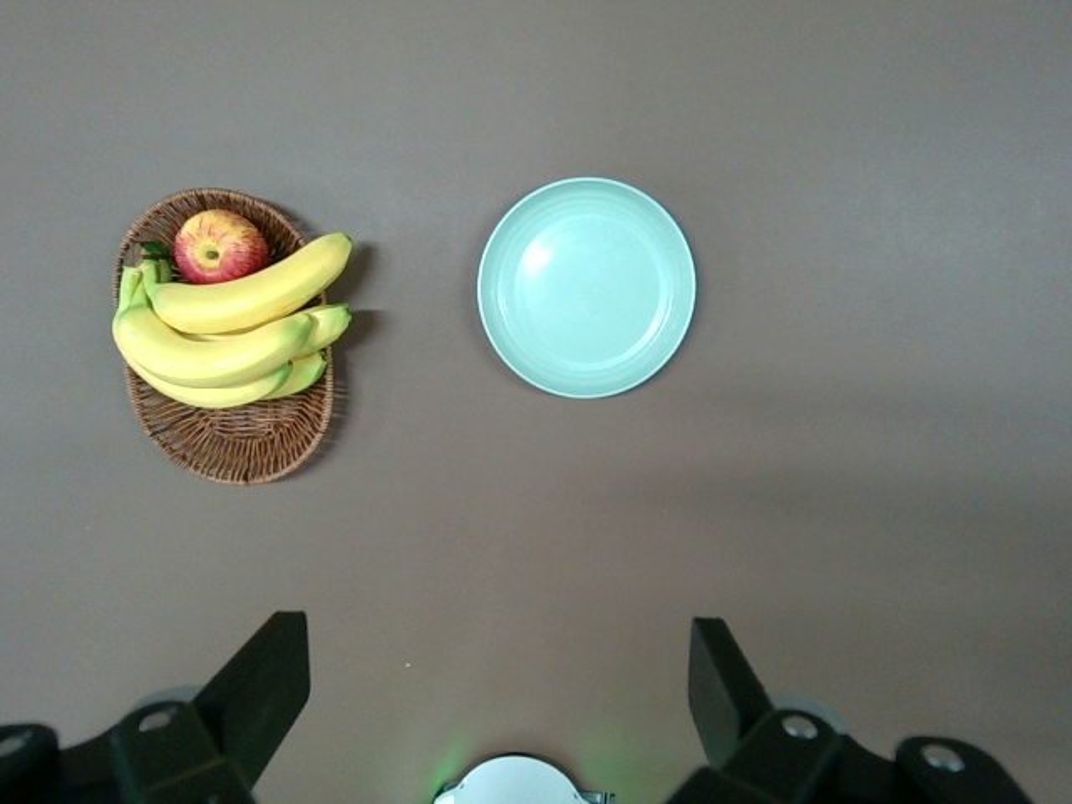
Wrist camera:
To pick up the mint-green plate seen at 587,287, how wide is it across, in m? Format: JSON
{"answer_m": 0.199}
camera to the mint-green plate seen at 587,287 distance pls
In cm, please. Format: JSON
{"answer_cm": 61.1}
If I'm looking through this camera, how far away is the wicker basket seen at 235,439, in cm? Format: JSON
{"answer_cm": 65.4}
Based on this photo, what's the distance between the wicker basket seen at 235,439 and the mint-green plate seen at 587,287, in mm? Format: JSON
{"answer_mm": 384}
